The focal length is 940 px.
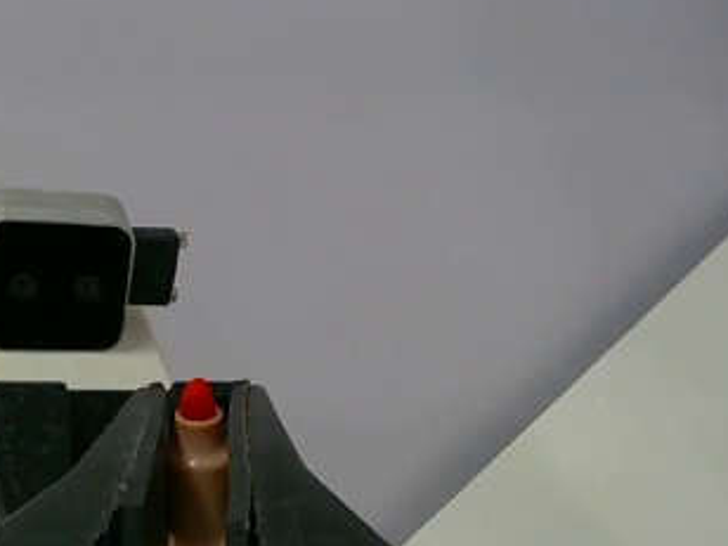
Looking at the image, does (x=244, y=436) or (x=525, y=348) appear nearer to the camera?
(x=244, y=436)

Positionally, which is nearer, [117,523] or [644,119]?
[117,523]

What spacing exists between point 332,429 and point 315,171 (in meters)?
0.198

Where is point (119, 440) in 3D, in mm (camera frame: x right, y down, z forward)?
(-31, 21, 116)

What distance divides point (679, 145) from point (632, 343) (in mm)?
157

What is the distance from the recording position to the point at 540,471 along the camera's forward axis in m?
0.683

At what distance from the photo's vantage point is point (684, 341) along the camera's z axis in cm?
68.4

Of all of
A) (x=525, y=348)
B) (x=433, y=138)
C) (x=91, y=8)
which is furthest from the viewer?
(x=525, y=348)

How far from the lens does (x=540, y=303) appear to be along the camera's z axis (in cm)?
74.3

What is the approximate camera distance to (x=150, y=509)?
0.106 meters

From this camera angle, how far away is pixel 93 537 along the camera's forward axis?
85 millimetres

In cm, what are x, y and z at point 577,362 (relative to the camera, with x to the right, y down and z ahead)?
(16.6, 7.1, 76.3)

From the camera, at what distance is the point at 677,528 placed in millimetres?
562

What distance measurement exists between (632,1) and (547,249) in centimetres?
19.0

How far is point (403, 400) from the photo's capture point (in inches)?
28.68

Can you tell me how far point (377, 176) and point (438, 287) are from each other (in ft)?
0.322

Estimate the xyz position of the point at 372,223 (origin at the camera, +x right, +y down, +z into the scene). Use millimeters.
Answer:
(5, -36, 691)

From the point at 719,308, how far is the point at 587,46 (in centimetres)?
20.9

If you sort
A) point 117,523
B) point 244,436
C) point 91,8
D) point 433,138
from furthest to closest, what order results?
1. point 433,138
2. point 91,8
3. point 244,436
4. point 117,523

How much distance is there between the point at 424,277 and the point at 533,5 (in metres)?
0.209

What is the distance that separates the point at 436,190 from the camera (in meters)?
0.700

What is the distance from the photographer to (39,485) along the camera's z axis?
8.24 inches
